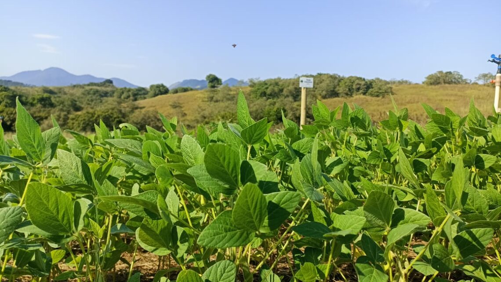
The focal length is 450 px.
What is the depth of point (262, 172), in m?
0.757
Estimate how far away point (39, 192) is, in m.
0.755
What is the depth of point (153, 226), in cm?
76.4
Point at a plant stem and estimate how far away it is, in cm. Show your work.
Pixel: (281, 237)
Edge pixels: (253, 273), (309, 199)
Span in the image = √((309 − 253)² + (273 − 199)²) = 93 px
Actual span ≈ 15.8 cm
Distance = focal length × actual span / span in the image = 450 × 15.8 / 93 = 76.5 cm
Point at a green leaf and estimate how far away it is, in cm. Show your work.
Pixel: (29, 134)
Edge pixels: (15, 98), (39, 161)
Span in the image = √((39 − 15)² + (161 − 98)²) = 67 px
Actual span ≈ 11.6 cm
Distance = focal length × actual span / span in the image = 450 × 11.6 / 67 = 77.9 cm
